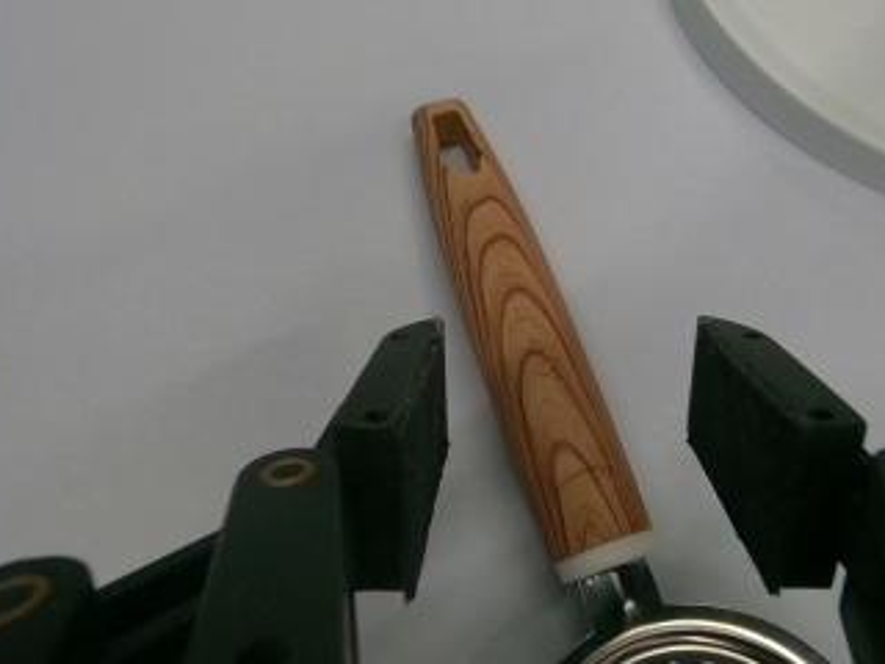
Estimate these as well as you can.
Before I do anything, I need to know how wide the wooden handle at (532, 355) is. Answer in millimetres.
Edge to edge, the wooden handle at (532, 355) spans 26 mm.

